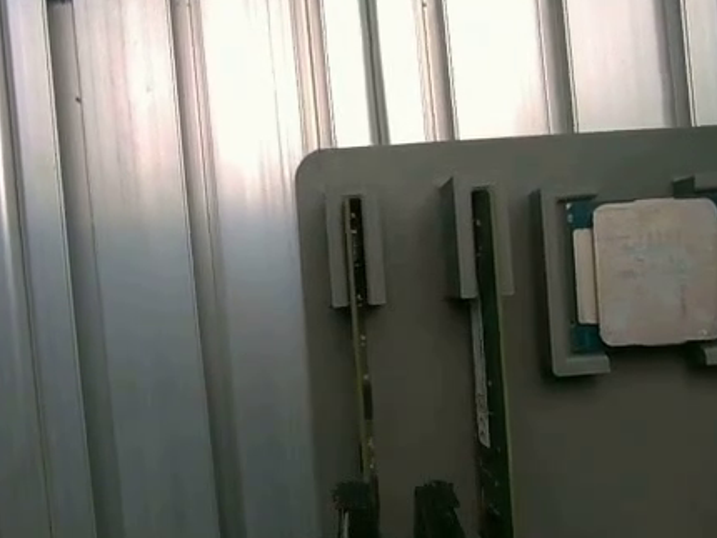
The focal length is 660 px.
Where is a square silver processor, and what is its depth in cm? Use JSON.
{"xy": [659, 257], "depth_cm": 19.4}
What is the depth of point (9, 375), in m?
0.211
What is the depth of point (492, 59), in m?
0.214
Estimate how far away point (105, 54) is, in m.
0.212
